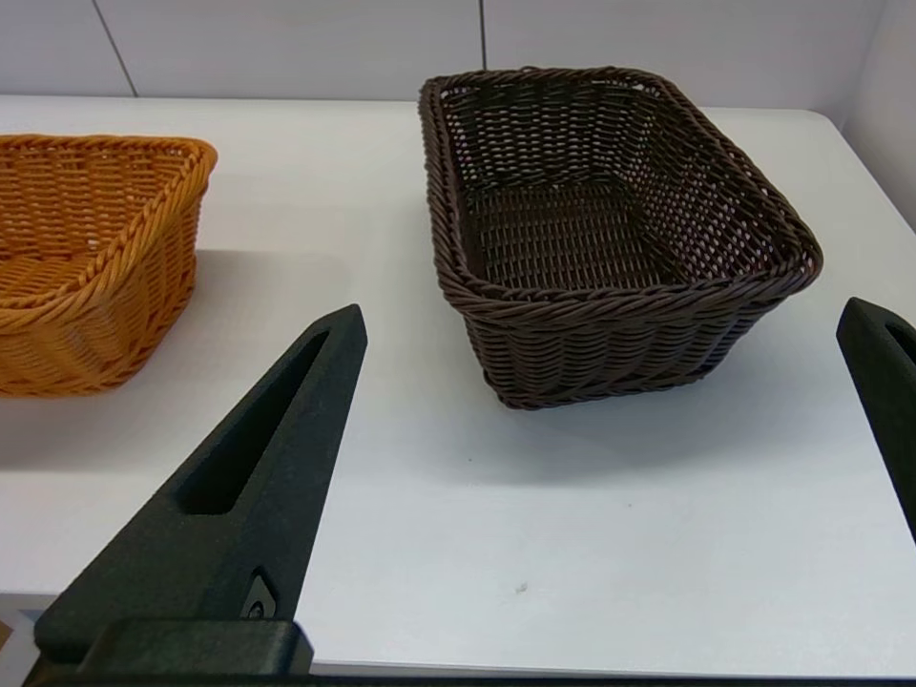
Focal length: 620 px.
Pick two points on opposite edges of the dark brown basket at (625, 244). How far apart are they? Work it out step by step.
True size ≈ 21.4 cm
Opposite edges: (434, 250), (786, 201)
Size in the image = √((786 - 434)² + (250 - 201)²) = 355 px
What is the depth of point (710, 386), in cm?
39.8
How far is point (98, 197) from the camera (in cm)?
46.5
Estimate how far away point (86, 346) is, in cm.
34.5
